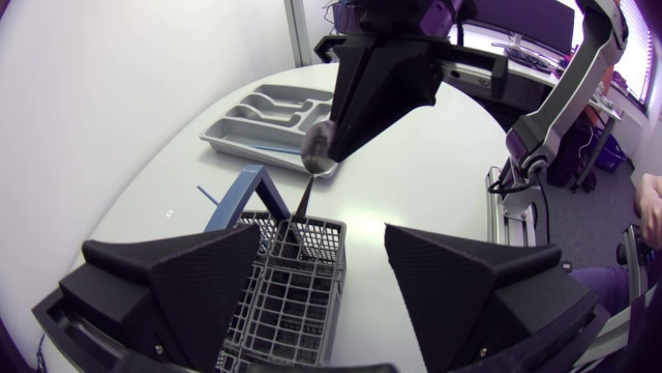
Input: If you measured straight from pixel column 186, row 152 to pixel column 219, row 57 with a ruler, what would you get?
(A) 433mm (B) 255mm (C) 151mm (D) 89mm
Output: A
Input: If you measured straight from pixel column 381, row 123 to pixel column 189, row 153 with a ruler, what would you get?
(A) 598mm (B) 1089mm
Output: A
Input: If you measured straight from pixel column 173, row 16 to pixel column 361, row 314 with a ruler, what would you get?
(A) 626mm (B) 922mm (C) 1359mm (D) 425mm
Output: B
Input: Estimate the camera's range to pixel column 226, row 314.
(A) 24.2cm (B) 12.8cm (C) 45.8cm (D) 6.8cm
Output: D
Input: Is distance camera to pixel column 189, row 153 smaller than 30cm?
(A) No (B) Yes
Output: A
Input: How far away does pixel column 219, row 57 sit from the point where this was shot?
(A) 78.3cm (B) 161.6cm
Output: A
